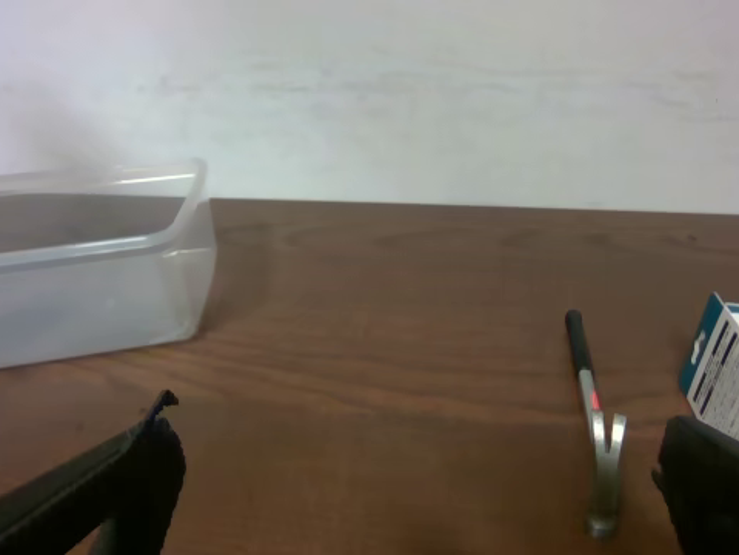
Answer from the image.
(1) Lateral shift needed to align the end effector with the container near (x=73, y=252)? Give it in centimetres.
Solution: Left 22.7 cm
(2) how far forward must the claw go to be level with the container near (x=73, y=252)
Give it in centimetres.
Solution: Roughly 22.9 cm
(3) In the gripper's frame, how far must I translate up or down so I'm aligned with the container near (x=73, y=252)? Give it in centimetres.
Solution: Down 5.0 cm
